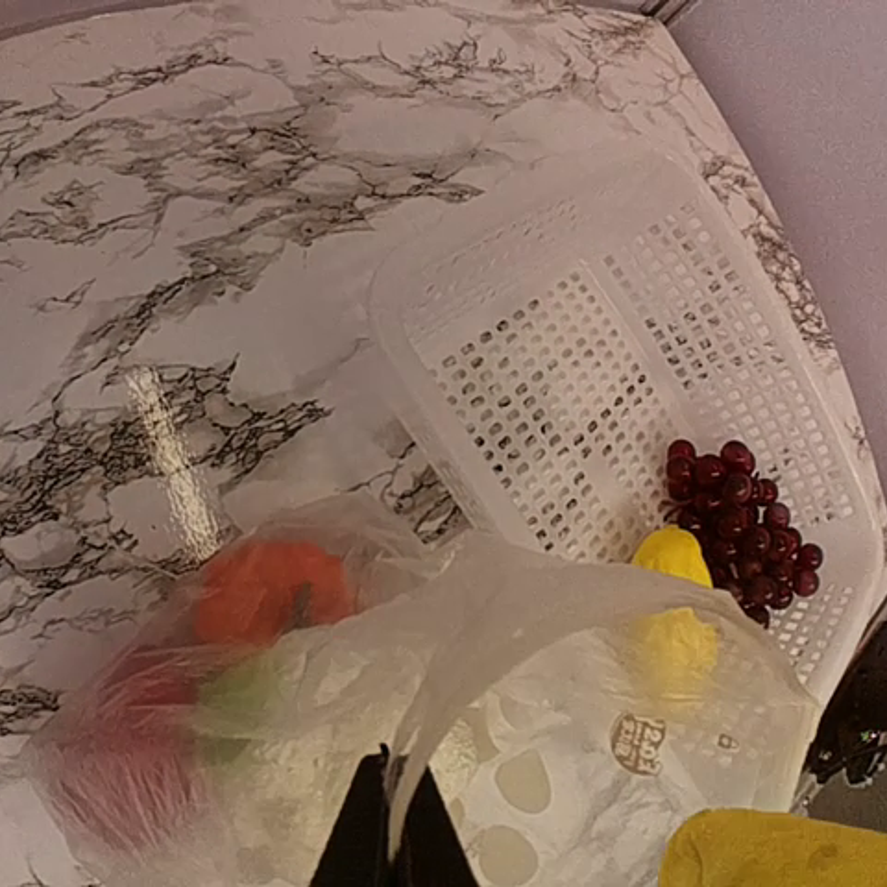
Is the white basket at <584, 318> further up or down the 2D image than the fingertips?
up
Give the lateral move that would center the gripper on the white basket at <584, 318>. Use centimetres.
right 13.2 centimetres
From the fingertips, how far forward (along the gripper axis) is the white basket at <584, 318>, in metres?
0.346 metres
